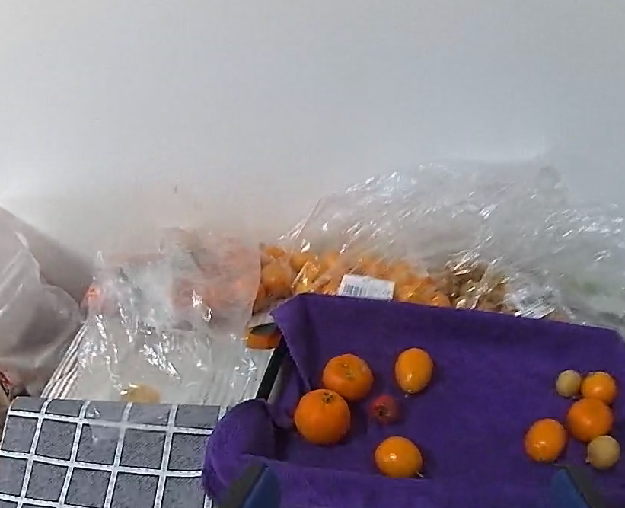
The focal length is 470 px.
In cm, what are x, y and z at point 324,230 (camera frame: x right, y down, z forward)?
(1.3, -2.5, 50.8)

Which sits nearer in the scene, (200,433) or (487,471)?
(487,471)

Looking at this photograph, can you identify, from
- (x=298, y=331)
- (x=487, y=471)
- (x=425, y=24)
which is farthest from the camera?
(x=425, y=24)

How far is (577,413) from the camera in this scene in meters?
0.318

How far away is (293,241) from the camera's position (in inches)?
20.10

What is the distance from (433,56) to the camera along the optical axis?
479 mm

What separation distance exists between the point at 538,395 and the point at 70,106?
644 millimetres

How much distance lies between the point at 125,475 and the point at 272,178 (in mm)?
366

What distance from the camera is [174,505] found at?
11.61 inches

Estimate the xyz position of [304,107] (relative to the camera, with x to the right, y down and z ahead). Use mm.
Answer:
(-14, -168, 520)

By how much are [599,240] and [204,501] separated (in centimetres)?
47.7

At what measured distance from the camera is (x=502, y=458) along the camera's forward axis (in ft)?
1.020

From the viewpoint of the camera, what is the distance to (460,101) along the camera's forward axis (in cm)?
49.6

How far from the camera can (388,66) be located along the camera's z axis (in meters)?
0.490

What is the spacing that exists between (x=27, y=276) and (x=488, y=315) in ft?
1.789

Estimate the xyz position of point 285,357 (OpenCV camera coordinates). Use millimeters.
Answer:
(-25, 88, 399)

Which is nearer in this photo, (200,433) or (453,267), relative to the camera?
(200,433)

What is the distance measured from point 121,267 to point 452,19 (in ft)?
1.404

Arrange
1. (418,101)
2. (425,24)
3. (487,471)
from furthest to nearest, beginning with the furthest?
(418,101) > (425,24) > (487,471)

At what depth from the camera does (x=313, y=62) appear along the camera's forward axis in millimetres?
498

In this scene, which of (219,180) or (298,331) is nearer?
(298,331)

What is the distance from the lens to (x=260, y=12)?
1.570ft

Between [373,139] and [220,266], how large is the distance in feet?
0.723
